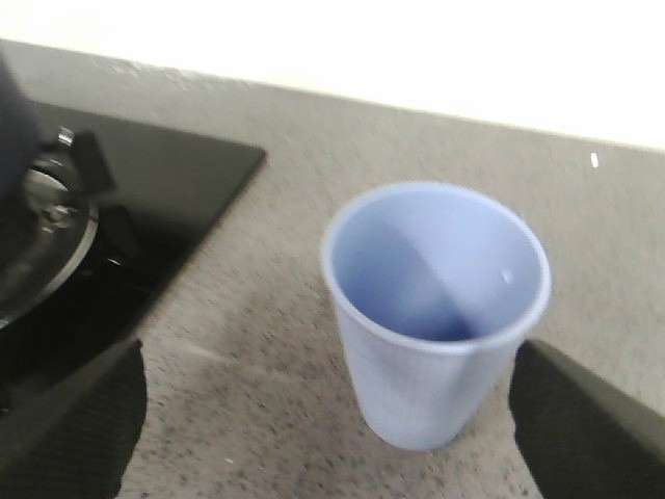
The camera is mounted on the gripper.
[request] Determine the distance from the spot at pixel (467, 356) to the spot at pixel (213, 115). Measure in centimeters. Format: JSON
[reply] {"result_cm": 35}
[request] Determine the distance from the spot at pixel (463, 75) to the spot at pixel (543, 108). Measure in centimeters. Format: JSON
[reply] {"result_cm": 7}
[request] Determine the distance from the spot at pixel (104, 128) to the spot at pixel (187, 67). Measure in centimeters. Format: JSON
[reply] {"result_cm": 12}
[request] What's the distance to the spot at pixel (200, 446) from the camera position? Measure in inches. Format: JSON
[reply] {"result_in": 10}
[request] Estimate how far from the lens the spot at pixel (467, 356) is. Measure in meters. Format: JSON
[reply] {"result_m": 0.16}
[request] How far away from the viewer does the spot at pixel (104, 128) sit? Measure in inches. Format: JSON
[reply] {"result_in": 17}
